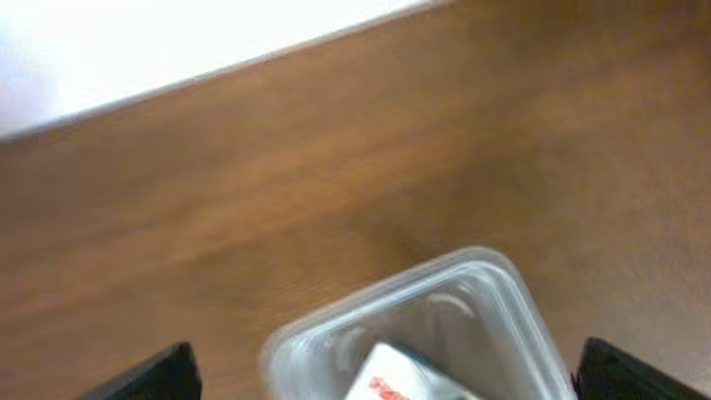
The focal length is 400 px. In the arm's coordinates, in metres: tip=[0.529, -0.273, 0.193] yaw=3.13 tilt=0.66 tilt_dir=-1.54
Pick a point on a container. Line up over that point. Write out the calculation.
Container: pixel (489, 263)
Spot straight below the gripper: (397, 324)
Error right in the picture ≈ 0.046 m
Error up in the picture ≈ 0.035 m
Picture right, in the arm's axes = (cos(yaw), sin(yaw)) = (cos(3.13), sin(3.13)) = (-1.000, 0.012)
Picture up, in the arm's axes = (-sin(yaw), cos(yaw)) = (-0.012, -1.000)
Move = error right × picture right + error up × picture up = 0.046 × (-1.000, 0.012) + 0.035 × (-0.012, -1.000) = (-0.046, -0.034) m
New position = tip + move = (0.529, -0.273) + (-0.046, -0.034) = (0.483, -0.307) m
Distance to move = √((-0.046)² + (-0.034)²) = 0.057 m
Already lined up (within 0.02 m)? 0.057 ≥ 0.02, so no
